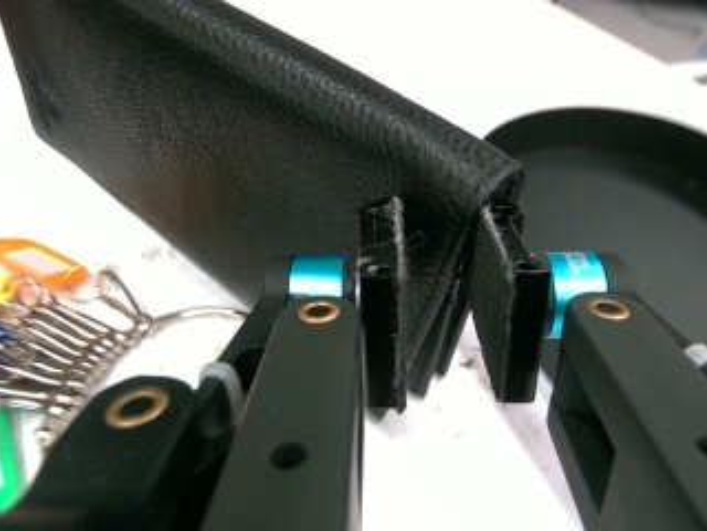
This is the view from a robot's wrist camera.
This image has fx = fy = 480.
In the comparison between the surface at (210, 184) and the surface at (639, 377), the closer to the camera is the surface at (639, 377).
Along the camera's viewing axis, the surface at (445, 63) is 352 mm out.
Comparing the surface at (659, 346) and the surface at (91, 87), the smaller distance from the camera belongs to the surface at (659, 346).
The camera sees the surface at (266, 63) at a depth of 125 mm.
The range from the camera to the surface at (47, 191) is 254 mm.
